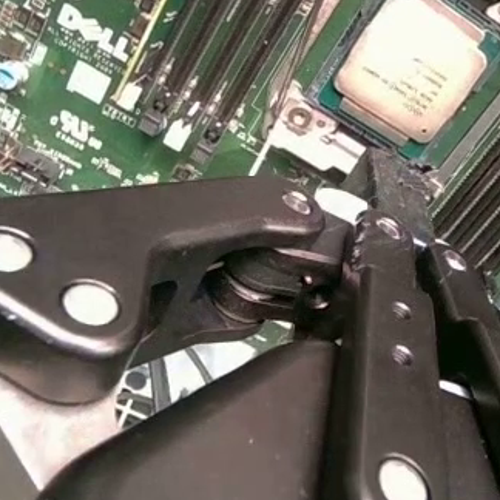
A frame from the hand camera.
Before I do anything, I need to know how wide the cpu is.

Roughly 43 mm

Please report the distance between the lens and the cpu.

Roughly 209 mm

